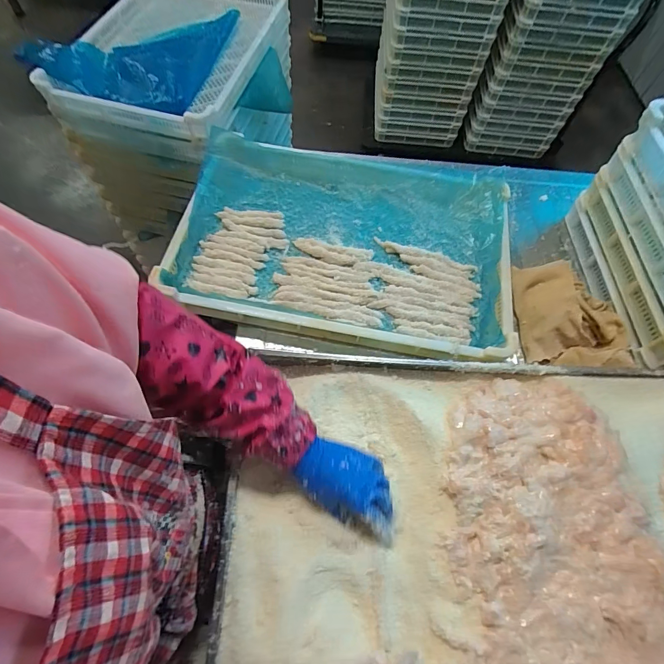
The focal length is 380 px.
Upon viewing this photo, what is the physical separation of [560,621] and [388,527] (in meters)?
0.196

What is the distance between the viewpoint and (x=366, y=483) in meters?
0.440

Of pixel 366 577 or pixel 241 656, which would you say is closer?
pixel 241 656

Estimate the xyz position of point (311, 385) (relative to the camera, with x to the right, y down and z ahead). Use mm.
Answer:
(-29, 77, 539)

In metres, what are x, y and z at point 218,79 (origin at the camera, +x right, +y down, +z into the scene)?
(-0.285, -0.634, 0.942)

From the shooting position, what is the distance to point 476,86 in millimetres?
1651

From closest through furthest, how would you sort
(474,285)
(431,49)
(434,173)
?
(474,285) → (434,173) → (431,49)

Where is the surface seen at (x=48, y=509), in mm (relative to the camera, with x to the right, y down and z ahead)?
(-148, 93, 196)

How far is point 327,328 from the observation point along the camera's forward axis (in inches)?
23.66

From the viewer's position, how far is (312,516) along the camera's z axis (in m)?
0.453

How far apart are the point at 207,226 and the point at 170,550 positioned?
1.848 feet

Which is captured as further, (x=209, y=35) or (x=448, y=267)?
(x=209, y=35)

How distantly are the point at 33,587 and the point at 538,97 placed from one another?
212.8 cm

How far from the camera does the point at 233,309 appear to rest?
60.5cm

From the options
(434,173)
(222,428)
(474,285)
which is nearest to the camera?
(222,428)

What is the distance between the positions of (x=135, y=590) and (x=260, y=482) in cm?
24.2

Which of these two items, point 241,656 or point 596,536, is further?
point 596,536

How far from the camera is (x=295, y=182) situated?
0.782 metres

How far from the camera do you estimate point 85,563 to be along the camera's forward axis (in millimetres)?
201

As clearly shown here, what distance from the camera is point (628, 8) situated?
1.320m

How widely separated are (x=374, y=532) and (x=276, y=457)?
14.9 cm

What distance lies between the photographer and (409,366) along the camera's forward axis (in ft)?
1.835

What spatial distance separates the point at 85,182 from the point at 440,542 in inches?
103.03
